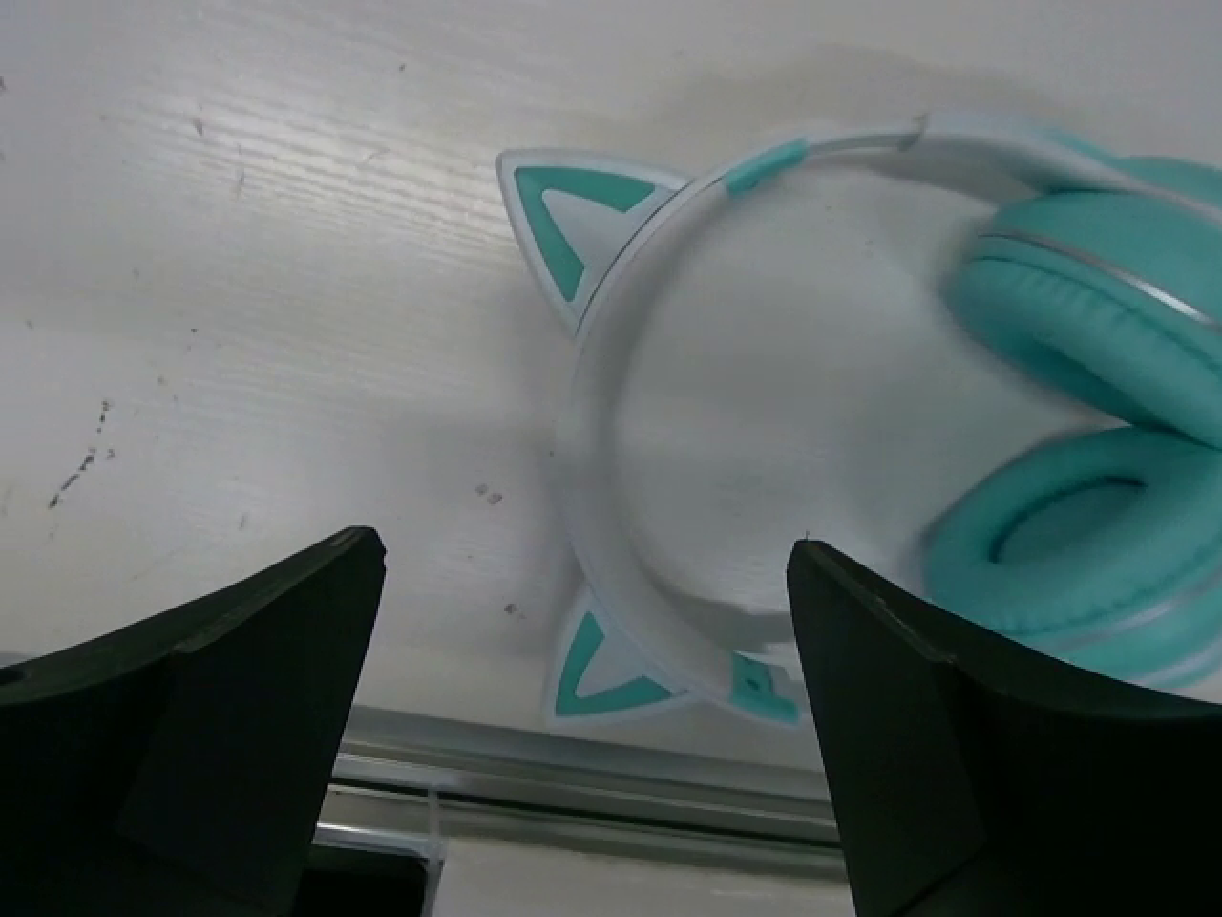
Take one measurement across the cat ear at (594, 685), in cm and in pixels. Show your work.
True span ≈ 3.4 cm
Edge pixels: (556, 723), (632, 648)
Span in pixels = √((632 - 556)² + (723 - 648)²) = 107 px
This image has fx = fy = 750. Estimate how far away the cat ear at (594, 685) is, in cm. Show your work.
Depth = focal length × true span / span in pixels = 750 × 3.4 / 107 = 23.8 cm
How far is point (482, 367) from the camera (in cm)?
23.1
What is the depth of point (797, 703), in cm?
23.3
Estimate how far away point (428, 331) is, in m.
0.227
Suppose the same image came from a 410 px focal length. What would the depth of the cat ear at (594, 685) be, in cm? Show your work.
Depth = focal length × true span / span in pixels = 410 × 3.4 / 107 = 13.0 cm
